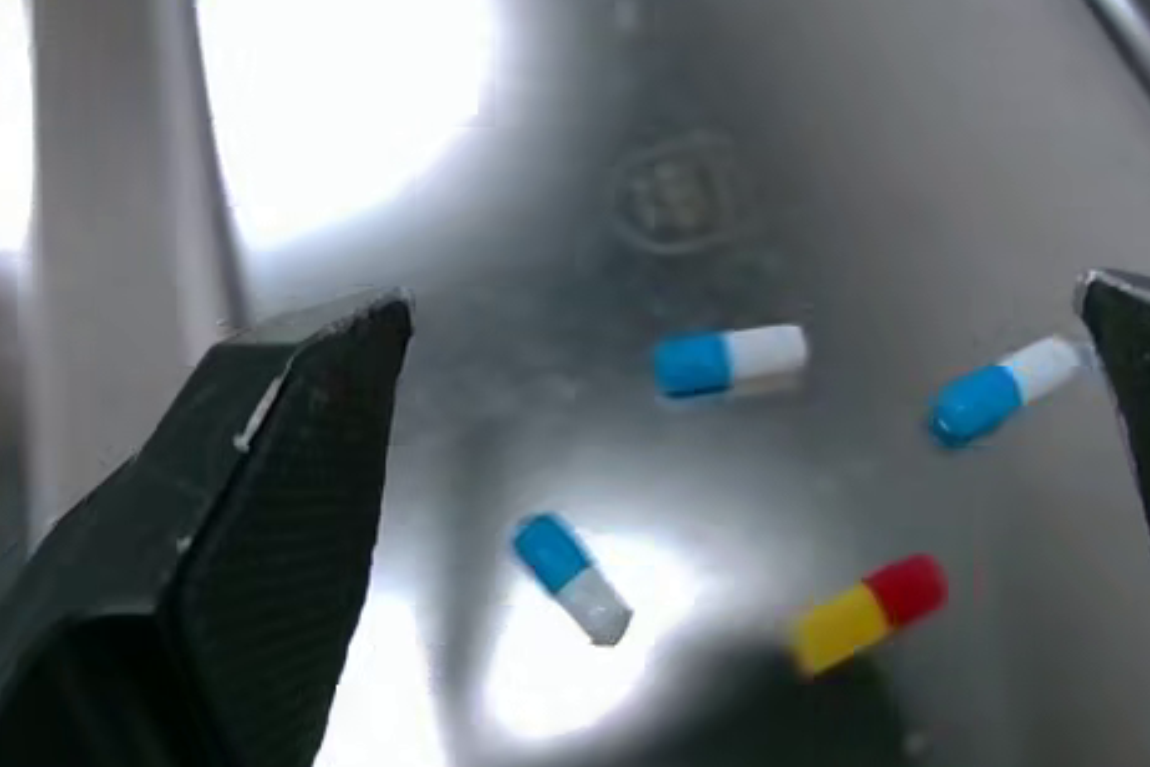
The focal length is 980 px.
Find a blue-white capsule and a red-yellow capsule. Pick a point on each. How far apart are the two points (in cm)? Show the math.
Blue-white capsule: at (546, 546), depth ≈ 12.6 cm
Red-yellow capsule: at (899, 593), depth ≈ 12.2 cm
Difference across the image ≈ 4.5 cm
Depth difference = 12.6 − 12.2 = 0.4 cm
Straight-line distance = √(difference across the image² + depth difference²) = √(4.5² + 0.4²) = 4.5 cm
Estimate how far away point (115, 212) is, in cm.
14.1
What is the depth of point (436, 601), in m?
0.125
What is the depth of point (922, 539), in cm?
12.9
